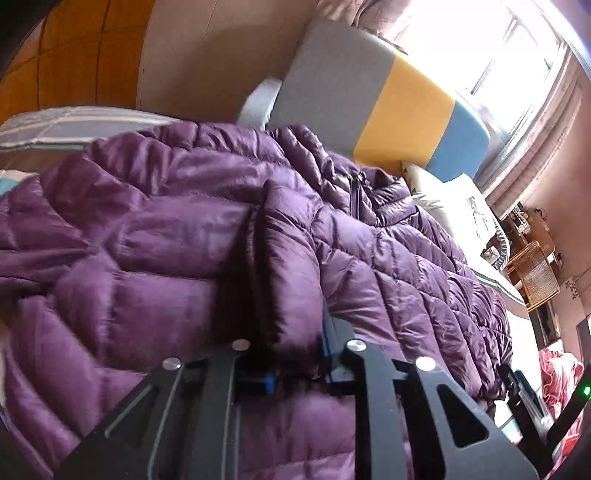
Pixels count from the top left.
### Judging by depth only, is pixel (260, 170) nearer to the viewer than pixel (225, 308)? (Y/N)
N

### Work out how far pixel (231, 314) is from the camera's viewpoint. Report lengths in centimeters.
10.9 centimeters

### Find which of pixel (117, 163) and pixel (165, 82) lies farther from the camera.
pixel (165, 82)

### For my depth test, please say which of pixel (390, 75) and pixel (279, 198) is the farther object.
pixel (390, 75)

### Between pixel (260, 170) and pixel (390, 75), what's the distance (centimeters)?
86.1 centimeters

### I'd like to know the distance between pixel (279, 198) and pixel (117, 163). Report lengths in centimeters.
13.2 centimeters

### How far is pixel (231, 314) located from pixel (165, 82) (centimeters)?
140.0 centimeters

